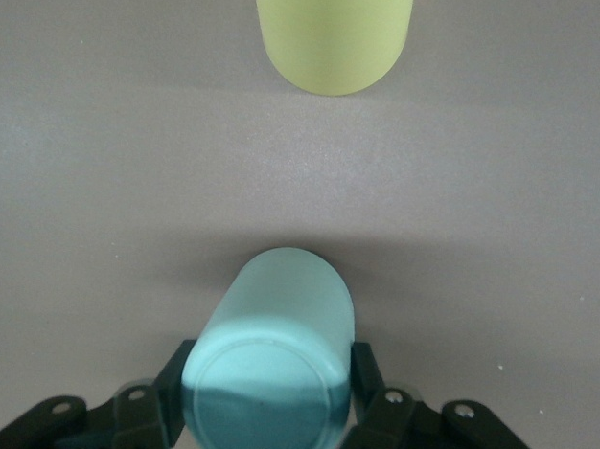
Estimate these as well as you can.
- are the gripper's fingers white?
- no, the gripper's fingers are black.
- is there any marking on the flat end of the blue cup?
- yes, there's a faint circular ring on it.
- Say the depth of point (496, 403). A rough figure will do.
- 19 centimetres
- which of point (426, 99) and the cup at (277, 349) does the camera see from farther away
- Point (426, 99)
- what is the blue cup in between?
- the two gripper fingers
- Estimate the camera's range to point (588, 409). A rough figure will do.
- 19 centimetres
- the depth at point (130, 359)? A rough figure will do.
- 21 centimetres
